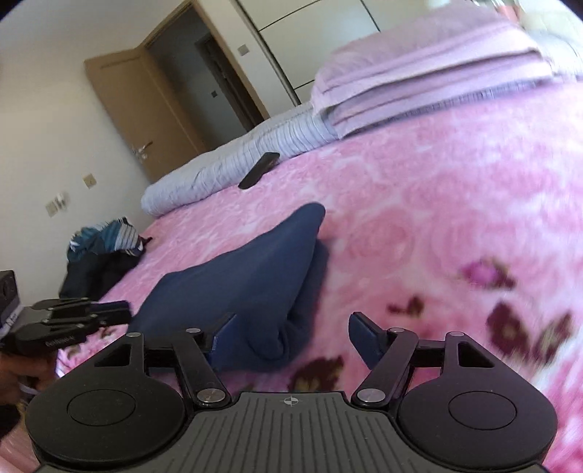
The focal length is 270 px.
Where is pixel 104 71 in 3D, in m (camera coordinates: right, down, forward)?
(-1.586, -1.609, 1.575)

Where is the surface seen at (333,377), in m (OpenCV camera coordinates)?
(0.035, 0.088, 0.176)

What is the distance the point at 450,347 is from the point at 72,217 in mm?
2113

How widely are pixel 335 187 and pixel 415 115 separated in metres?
0.429

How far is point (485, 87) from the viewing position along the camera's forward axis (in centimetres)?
48.9

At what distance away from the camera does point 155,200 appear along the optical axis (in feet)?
3.453

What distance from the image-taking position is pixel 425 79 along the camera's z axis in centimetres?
57.0

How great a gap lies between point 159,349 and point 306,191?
482 mm

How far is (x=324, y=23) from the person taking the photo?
1.495 metres

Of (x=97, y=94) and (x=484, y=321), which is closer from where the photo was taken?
(x=484, y=321)

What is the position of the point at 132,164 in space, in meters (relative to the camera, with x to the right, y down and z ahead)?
(-1.276, -0.751, 1.935)

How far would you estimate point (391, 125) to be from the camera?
0.653 metres

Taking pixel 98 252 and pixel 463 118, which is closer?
pixel 463 118

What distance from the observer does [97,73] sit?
152.2 cm

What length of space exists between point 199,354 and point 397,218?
0.282 m

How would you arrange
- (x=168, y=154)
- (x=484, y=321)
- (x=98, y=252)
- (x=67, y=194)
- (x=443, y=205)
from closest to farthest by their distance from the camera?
1. (x=484, y=321)
2. (x=443, y=205)
3. (x=98, y=252)
4. (x=67, y=194)
5. (x=168, y=154)

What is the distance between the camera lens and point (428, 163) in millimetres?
377

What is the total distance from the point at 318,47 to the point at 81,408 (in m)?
2.354

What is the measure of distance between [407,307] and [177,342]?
17.3 cm

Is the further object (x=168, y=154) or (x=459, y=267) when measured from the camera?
(x=168, y=154)

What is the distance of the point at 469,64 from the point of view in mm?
469

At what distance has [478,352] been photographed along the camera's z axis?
68 mm

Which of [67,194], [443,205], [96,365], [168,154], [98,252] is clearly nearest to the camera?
[96,365]
